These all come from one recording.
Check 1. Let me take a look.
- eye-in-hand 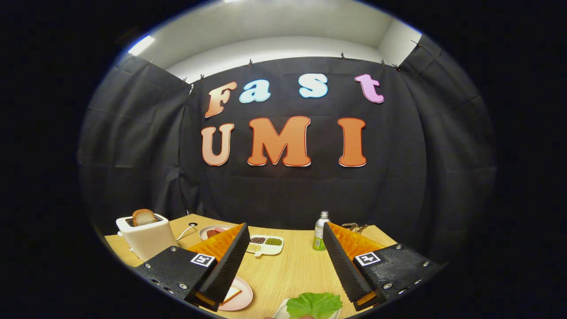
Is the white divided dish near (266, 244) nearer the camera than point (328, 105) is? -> Yes.
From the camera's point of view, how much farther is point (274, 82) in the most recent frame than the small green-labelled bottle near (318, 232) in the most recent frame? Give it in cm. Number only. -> 40.3
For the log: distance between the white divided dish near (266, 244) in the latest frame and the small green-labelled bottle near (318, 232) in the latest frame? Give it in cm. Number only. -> 21.7
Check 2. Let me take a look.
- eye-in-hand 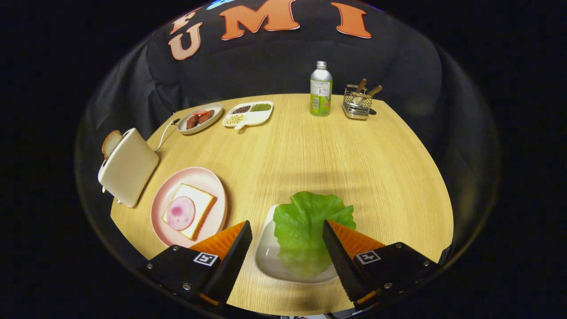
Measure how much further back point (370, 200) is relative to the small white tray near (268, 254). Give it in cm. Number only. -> 4.5
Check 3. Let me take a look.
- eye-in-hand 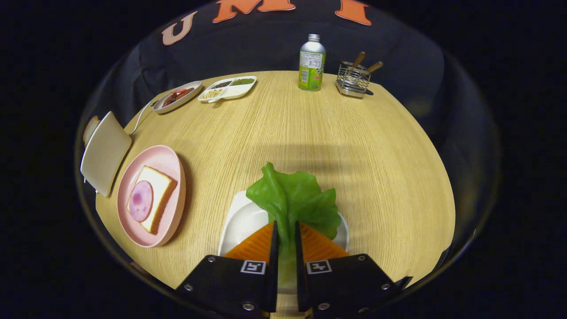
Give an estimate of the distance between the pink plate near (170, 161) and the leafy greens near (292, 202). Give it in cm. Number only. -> 20.5
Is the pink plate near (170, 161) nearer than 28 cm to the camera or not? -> Yes.
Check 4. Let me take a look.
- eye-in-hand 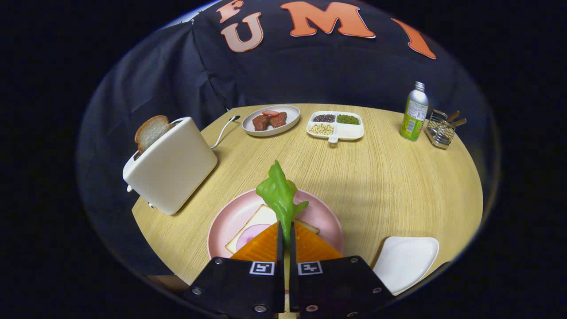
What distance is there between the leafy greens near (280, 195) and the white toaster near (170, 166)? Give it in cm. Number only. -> 24.1
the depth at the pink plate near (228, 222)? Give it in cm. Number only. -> 20.6
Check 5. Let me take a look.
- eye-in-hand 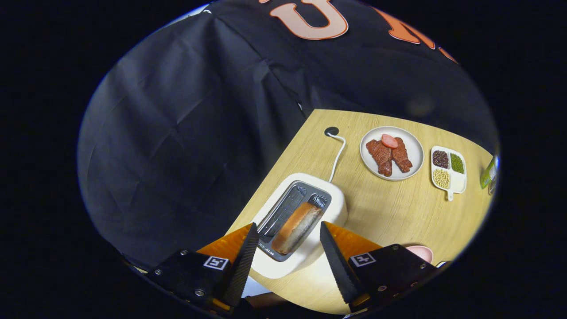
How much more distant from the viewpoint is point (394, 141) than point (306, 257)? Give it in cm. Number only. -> 18.0
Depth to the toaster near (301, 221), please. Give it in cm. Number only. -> 16.0
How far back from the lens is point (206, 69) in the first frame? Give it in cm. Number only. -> 106.6
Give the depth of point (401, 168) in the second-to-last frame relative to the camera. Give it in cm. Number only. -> 23.7
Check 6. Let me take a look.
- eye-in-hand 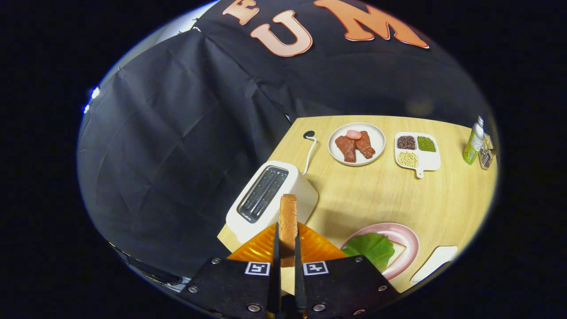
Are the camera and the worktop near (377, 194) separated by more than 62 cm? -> No.
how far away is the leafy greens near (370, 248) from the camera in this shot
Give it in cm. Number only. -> 22.4
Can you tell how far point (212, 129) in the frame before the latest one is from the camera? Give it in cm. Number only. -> 62.5
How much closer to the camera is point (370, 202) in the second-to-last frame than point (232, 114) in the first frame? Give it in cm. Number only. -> 58.7
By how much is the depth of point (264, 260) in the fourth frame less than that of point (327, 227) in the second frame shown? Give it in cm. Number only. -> 5.3
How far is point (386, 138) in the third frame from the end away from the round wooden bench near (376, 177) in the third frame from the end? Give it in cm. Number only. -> 15.7
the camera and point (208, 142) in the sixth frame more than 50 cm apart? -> Yes.
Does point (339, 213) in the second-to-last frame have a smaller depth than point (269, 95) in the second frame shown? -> Yes.
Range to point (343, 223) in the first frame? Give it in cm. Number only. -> 72.4
